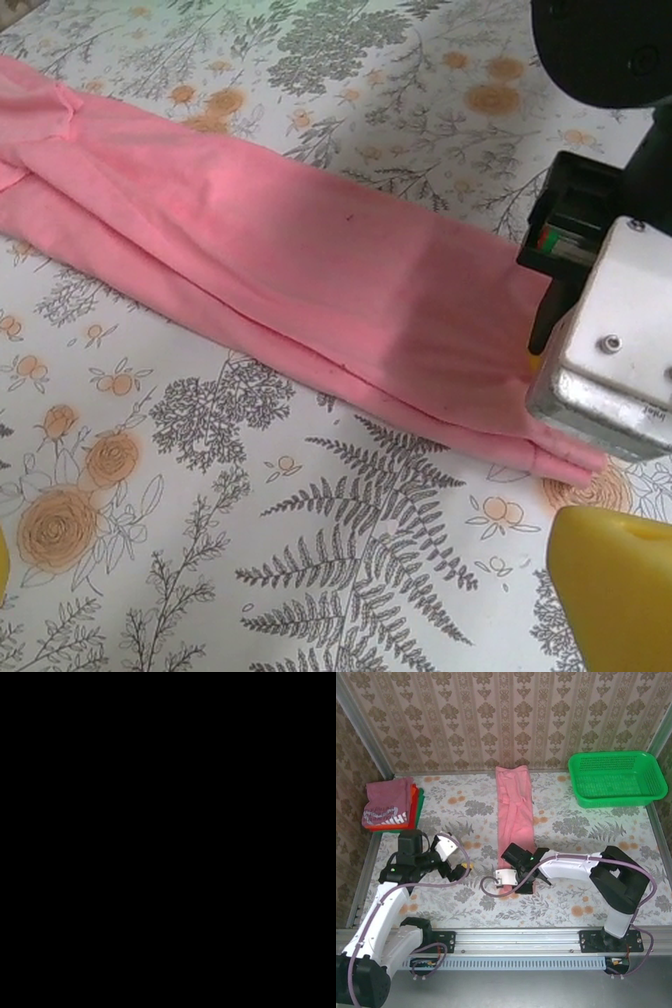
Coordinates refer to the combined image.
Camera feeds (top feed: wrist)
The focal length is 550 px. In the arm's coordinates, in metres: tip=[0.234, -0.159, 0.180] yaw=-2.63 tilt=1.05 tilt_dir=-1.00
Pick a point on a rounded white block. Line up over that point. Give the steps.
Rounded white block: at (625, 357)
Going straight down, the gripper lands at: (315, 634)
Error right in the image ≈ 0.100 m
Error up in the image ≈ 0.059 m
Image right, in the arm's axes = (cos(yaw), sin(yaw)) = (cos(-2.63), sin(-2.63)) = (-0.872, -0.490)
Image up, in the arm's axes = (-sin(yaw), cos(yaw)) = (0.490, -0.872)
Move = error right * image right + error up * image up = 0.100 * (-0.872, -0.490) + 0.059 * (0.490, -0.872) = (-0.058, -0.100) m
Goal = tip + move = (0.234, -0.159) + (-0.058, -0.100) = (0.176, -0.259) m
Distance to move = sqrt((-0.058)^2 + (-0.100)^2) = 0.116 m
Already lined up (within 0.02 m)? 0.116 >= 0.02, so no
